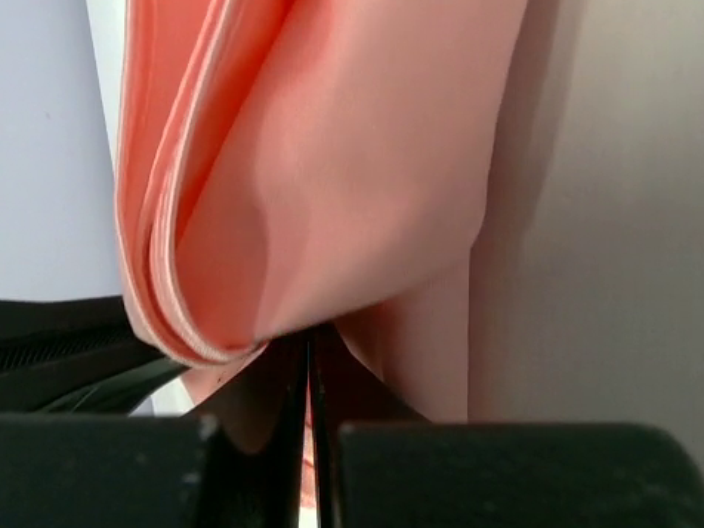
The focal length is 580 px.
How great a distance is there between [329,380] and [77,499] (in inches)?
2.62

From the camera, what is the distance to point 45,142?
1.879 feet

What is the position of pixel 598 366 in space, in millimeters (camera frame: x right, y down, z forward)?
(37, 15, 90)

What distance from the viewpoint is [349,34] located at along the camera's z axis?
8.5cm

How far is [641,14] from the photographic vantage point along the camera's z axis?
7.4 centimetres

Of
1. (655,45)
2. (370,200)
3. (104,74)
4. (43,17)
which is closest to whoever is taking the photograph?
(655,45)

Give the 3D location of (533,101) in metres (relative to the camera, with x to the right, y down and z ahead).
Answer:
(0.028, -0.025, 0.090)

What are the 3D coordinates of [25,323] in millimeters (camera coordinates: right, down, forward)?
(-66, 12, 113)

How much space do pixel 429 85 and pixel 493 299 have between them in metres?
0.041

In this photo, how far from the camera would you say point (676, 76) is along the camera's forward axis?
7.2 centimetres

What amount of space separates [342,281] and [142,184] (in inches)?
1.68

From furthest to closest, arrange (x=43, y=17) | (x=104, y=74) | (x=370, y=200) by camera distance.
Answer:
(x=43, y=17) → (x=104, y=74) → (x=370, y=200)

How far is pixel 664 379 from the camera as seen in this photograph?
0.265 feet

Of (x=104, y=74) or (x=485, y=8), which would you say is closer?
(x=485, y=8)

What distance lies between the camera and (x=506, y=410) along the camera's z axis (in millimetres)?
111

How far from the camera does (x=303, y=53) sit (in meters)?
0.094

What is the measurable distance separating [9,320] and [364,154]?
0.079 m

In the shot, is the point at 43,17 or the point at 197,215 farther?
the point at 43,17

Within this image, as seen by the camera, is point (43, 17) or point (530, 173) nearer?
point (530, 173)

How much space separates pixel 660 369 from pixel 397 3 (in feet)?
0.205

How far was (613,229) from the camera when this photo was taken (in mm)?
84

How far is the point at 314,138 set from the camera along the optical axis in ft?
0.305

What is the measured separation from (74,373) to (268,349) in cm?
4.1
